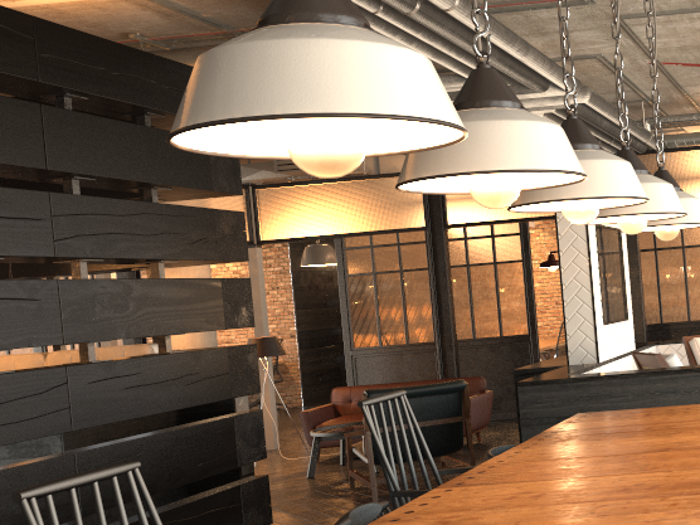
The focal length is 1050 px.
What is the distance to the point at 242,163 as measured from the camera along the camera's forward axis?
1315 centimetres

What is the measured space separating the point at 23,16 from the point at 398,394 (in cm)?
256

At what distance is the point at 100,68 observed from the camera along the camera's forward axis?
19.5ft

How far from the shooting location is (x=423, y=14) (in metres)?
5.31

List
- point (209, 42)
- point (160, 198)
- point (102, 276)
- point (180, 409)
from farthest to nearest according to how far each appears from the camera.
point (102, 276) > point (209, 42) > point (160, 198) > point (180, 409)

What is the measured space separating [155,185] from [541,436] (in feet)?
9.47

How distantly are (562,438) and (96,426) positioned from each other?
244 centimetres

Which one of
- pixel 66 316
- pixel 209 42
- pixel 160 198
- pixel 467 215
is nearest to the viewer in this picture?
pixel 66 316

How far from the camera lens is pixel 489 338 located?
39.8ft

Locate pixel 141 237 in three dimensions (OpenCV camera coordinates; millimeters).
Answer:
(-944, -117, 6051)

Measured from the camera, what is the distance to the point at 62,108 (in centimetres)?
567

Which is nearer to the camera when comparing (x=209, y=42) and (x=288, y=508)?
(x=209, y=42)

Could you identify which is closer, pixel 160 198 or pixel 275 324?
pixel 160 198

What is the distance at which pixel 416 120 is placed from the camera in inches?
54.2

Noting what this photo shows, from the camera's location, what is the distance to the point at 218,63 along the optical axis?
1.42m

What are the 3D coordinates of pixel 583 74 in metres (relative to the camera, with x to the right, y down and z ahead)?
(1.75, -1.53, 8.52)

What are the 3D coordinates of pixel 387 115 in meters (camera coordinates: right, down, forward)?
(0.04, -0.18, 1.36)

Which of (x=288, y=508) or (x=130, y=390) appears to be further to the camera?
(x=288, y=508)

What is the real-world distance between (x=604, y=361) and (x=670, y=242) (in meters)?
4.04

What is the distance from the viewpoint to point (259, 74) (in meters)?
1.38

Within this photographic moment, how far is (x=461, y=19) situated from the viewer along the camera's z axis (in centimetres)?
533

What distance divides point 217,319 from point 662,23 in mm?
3271

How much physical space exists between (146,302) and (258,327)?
6.04 meters
